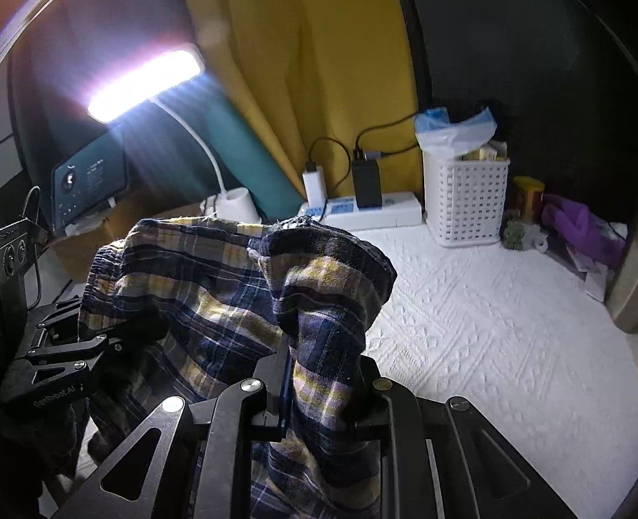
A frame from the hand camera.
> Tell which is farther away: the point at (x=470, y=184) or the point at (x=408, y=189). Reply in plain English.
Between the point at (x=408, y=189) and the point at (x=470, y=184), the one that lies farther from the camera is the point at (x=408, y=189).
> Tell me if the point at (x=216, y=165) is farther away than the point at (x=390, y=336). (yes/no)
yes
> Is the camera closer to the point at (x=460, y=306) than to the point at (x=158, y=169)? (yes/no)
yes
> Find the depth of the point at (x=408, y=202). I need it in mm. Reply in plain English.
Seen from the camera, the point at (x=408, y=202) lies at a depth of 359 mm.
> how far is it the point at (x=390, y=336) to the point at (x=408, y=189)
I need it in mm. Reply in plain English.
The direct distance between the point at (x=390, y=336) and the point at (x=408, y=189) works out to 254 mm.
